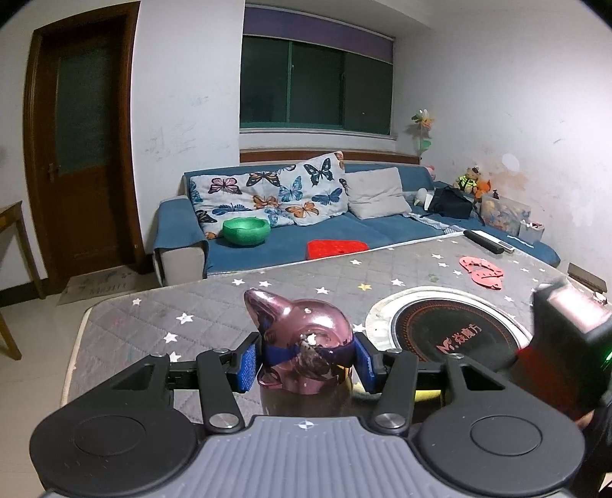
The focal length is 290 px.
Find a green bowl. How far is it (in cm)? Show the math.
Position in the image: (246, 229)
Edges: (220, 232), (270, 232)
Size in pixels = 270 − 220 = 50 px
True size ≈ 26.6 cm
Distance = focal length × true size / size in pixels = 290 × 26.6 / 50 = 154.3 cm
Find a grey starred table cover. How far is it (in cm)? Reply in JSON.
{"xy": [199, 302], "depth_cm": 45.4}
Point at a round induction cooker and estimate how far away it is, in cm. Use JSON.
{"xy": [451, 333], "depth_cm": 38.5}
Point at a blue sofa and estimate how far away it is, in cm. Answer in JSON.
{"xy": [344, 229], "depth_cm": 183.4}
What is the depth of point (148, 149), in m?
1.559
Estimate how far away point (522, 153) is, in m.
1.747
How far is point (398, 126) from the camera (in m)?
2.915
